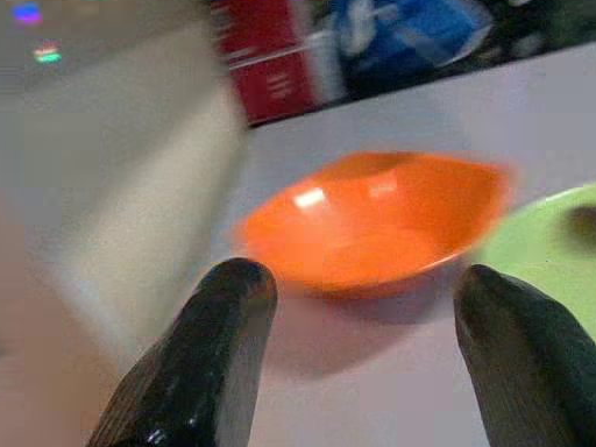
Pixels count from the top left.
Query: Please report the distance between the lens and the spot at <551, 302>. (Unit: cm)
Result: 7.5 cm
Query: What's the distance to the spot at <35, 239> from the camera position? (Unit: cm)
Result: 29.5 cm
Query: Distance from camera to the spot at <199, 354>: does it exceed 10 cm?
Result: nope
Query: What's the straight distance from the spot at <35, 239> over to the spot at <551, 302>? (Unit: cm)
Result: 29.8 cm
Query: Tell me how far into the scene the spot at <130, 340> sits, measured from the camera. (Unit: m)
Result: 0.361 m
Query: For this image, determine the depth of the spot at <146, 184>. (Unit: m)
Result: 0.450 m
